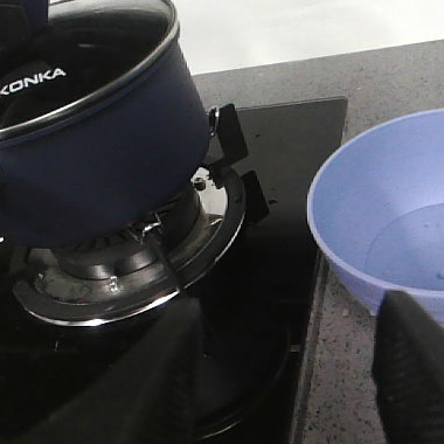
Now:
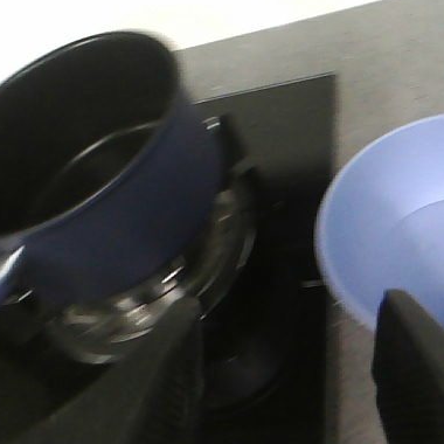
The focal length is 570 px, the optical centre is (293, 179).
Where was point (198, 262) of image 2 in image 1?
[180, 244]
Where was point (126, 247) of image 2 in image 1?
[108, 186]
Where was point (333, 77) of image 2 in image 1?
[343, 101]
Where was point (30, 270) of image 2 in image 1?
[2, 192]
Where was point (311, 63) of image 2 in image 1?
[322, 91]
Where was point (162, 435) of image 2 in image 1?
on the gripper
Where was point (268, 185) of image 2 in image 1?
[263, 185]
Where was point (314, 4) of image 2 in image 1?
[333, 43]
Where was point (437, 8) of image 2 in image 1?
out of view
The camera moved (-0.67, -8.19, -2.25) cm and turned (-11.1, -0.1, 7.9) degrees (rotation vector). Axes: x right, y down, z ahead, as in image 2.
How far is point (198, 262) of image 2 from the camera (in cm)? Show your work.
Match in image 1: (180, 244)
Lens distortion: small
Corrected for the turn = (180, 244) rotated by (11.1, 0.1, -7.9) degrees = (184, 148)
Parallax in y = 148 - 262 = -114 px
Pixels from centre = 148 - 179 = -31 px
Depth = (focal length × move down - pixels from centre × move ahead) / parallax = (570 × (-8.19) - (-31) × (-2.25)) / (-114) = (-4668.3 - 69.75) / (-114) = -4738.05 / (-114) = 41.6 cm
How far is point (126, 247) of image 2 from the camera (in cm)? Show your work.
Match in image 1: (108, 186)
Lens distortion: small
Corrected for the turn = (108, 186) rotated by (11.1, 0.1, -7.9) degrees = (102, 101)
Parallax in y = 101 - 247 = -146 px
Pixels from centre = 101 - 179 = -78 px
Depth = (focal length × move down - pixels from centre × move ahead) / parallax = (570 × (-8.19) - (-78) × (-2.25)) / (-146) = (-4668.3 - 175.5) / (-146) = -4843.8 / (-146) = 33.2 cm
